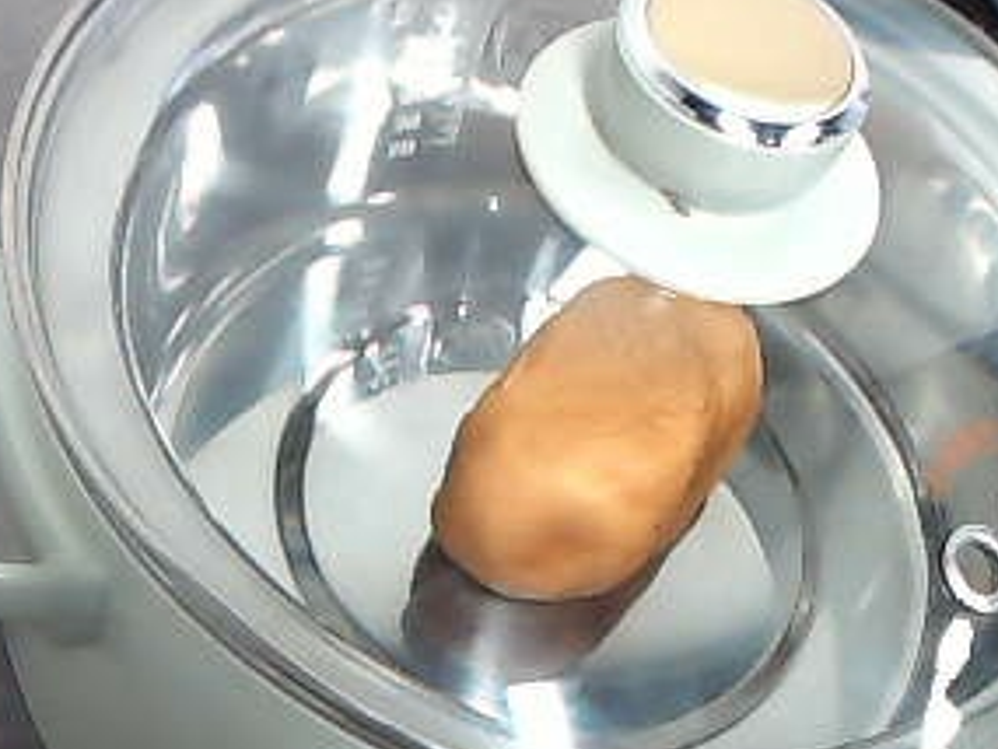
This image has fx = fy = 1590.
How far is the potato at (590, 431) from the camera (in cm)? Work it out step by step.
Real size ~ 5.3 cm
Endpoints: (510, 371), (698, 512)
Apparent size = sqrt((698 - 510)**2 + (512 - 371)**2) = 235 px
Depth = focal length * real size / apparent size = 1590 * 5.3 / 235 = 35.9 cm
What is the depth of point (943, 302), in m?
0.41
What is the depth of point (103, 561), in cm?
25.9
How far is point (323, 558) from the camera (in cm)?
38.2
